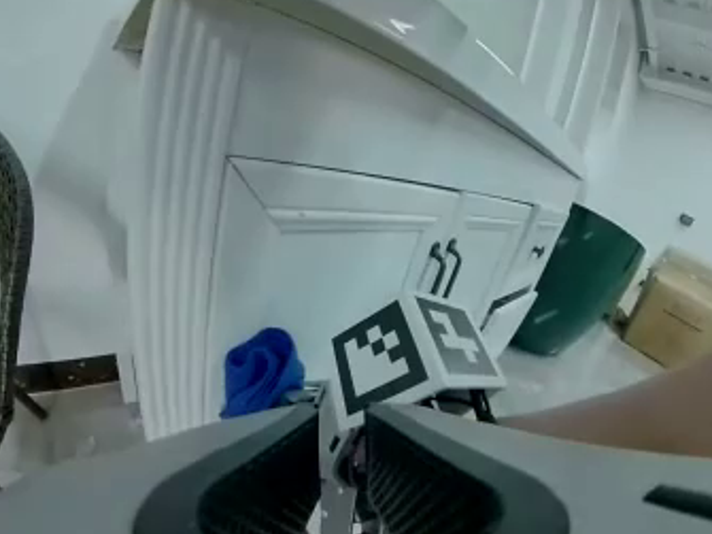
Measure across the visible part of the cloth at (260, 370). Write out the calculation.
Physical size ≈ 6.4 cm
Edge pixels: (227, 378), (301, 361)
Size in the image = √((301 − 227)² + (378 − 361)²) = 76 px
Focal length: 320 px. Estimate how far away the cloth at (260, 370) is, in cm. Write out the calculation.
Depth = focal length × physical size ÷ size in the image = 320 × 6.4 ÷ 76 = 26.9 cm
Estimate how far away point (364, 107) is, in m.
0.24
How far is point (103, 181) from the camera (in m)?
0.55
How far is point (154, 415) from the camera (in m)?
0.24
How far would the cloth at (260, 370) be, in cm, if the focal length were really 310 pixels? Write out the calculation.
Depth = focal length × physical size ÷ size in the image = 310 × 6.4 ÷ 76 = 26.1 cm
